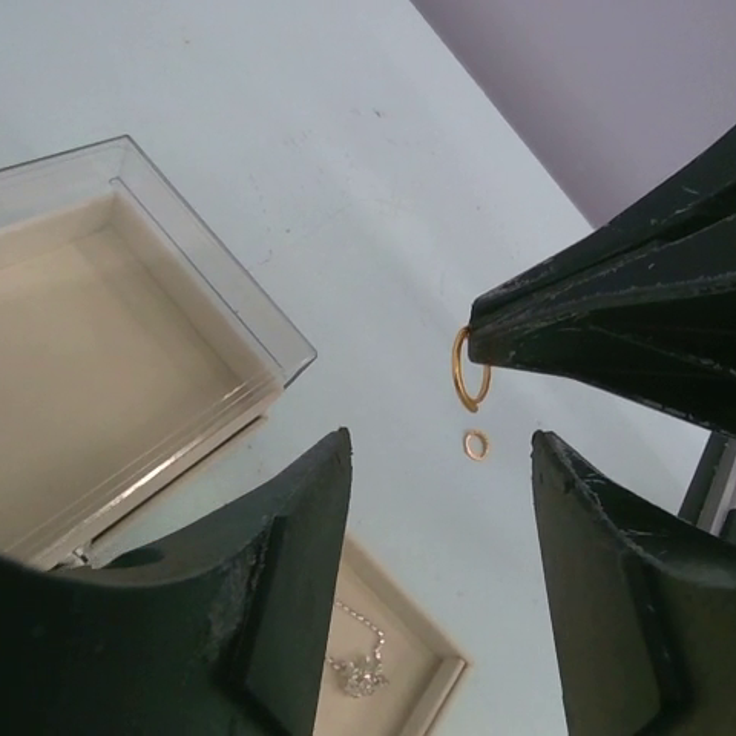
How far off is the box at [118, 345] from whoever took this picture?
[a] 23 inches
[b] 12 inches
[b]
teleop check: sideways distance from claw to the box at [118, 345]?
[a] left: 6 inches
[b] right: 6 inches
[a]
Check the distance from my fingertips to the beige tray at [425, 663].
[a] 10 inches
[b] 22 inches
[a]
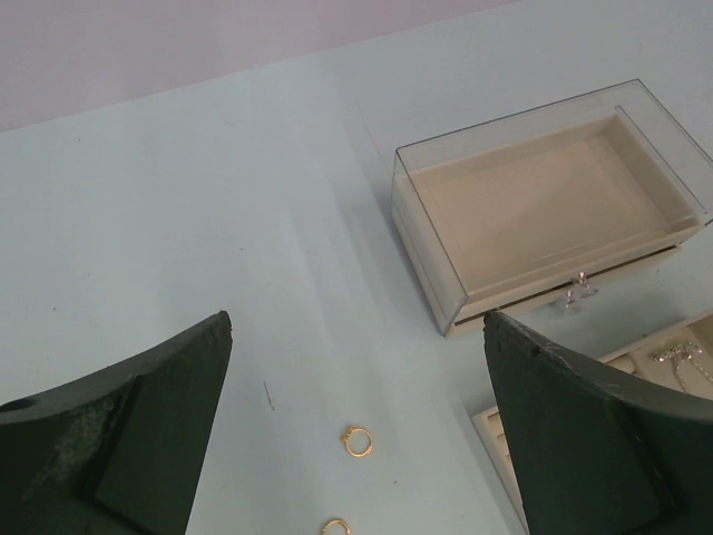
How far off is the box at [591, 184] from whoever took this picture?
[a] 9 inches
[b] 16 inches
[b]
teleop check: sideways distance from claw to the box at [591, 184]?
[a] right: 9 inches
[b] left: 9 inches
[a]
